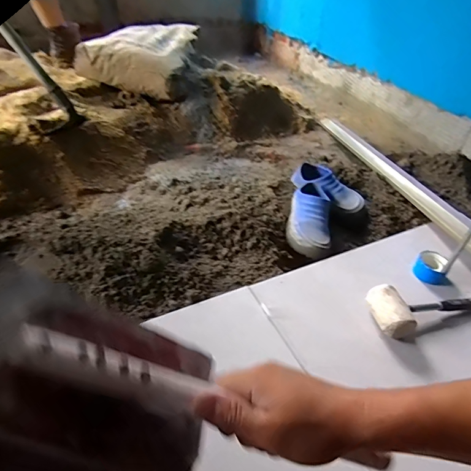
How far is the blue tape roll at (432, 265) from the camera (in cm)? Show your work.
Opposite edges: (412, 267), (445, 267)
Physical size ≈ 8.2 cm
Size in the image = 445 - 412 = 33 px
Focal length ≈ 370 px
Depth = focal length × physical size / size in the image = 370 × 8.2 / 33 = 91.9 cm
